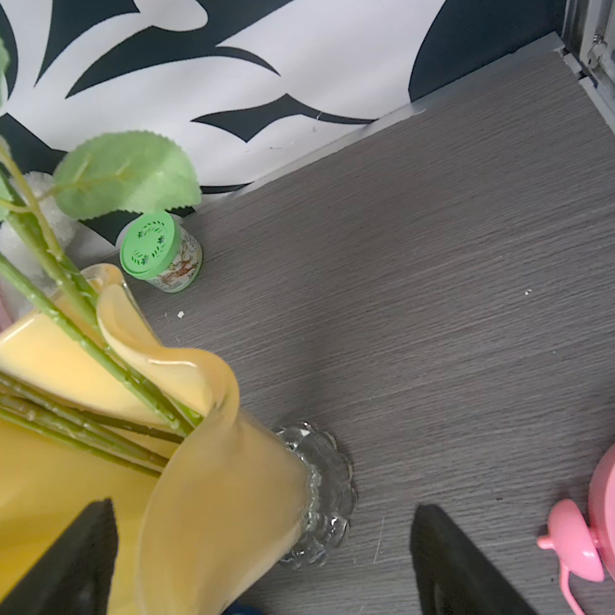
Give me the width of the green-lidded jar, please.
Answer:
The width of the green-lidded jar is 84 millimeters.
Work out how far the green-lidded jar is from the camera's viewpoint.
Answer:
The green-lidded jar sits 408 millimeters from the camera.
